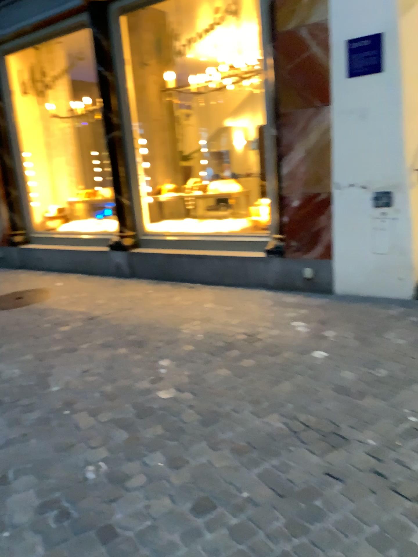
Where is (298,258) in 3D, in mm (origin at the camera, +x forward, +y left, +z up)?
(4258, -819, 122)

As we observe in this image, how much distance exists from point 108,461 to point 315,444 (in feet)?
3.04

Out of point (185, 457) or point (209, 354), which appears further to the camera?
point (209, 354)

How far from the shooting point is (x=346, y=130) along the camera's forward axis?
377 cm

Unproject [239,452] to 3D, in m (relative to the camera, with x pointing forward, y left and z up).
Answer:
(2.07, -0.14, -0.79)

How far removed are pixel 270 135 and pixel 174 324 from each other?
1870 millimetres

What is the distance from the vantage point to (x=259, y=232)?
4.68 metres

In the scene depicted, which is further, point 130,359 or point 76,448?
point 130,359

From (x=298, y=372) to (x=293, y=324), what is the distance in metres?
0.80

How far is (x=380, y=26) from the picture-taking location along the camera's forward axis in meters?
3.44

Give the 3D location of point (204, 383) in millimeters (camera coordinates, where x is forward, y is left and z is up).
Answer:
(2748, 20, -648)

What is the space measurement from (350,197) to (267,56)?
4.66ft

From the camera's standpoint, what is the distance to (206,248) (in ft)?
16.0

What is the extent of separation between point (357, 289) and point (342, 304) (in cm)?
25

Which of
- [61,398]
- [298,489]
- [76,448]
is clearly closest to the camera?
[298,489]

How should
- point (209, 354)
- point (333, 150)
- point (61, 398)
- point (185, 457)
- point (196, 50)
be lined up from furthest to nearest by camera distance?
point (196, 50) > point (333, 150) > point (209, 354) > point (61, 398) > point (185, 457)

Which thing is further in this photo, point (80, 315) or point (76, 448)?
point (80, 315)

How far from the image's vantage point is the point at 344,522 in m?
1.62

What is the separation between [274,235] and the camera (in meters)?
4.38

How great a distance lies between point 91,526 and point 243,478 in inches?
23.9

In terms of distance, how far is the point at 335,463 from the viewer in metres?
1.93

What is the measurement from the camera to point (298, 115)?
12.9 ft

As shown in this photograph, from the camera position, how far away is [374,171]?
372 cm
